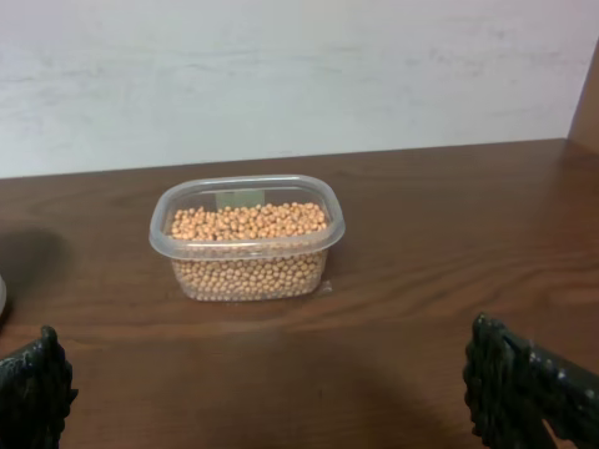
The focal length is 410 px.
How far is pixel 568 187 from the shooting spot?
54.4cm

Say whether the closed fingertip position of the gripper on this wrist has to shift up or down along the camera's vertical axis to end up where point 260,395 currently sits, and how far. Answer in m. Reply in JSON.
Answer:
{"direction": "down", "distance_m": 0.082}

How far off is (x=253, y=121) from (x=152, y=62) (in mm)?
159

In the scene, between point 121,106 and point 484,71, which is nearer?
point 121,106

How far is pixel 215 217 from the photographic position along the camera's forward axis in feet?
1.219

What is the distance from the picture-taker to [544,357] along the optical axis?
0.249 ft

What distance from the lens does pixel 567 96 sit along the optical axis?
66.1cm

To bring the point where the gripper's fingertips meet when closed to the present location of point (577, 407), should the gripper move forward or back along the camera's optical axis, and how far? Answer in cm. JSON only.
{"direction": "back", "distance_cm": 2.7}

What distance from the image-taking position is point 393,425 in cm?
25.9

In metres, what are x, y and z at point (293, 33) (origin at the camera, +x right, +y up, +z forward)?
(-0.009, 0.255, 0.537)

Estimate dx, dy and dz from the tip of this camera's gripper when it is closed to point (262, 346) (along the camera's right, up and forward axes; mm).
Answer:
(-19, -59, 215)

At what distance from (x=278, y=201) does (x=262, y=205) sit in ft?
0.053

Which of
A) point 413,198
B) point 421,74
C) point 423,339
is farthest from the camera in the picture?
point 421,74

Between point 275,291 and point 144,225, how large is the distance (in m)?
0.203

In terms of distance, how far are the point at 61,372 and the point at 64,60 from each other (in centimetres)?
53.9

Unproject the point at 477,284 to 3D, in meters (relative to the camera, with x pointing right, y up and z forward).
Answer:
(0.156, -0.054, 0.377)

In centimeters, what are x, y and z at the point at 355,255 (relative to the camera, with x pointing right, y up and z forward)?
(5.4, -3.0, 41.2)

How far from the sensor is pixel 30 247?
16.32 inches

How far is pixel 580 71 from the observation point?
0.645 m

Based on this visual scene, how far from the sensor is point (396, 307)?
0.348 metres

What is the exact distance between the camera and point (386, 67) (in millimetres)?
585

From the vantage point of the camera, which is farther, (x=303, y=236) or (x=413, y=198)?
(x=413, y=198)

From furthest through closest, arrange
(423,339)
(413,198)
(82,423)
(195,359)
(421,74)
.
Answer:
1. (421,74)
2. (413,198)
3. (423,339)
4. (195,359)
5. (82,423)

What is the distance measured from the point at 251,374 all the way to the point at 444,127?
513 millimetres

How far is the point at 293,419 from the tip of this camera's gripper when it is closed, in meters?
0.188

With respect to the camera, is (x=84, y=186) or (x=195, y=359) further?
(x=84, y=186)

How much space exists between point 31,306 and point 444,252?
39.2 centimetres
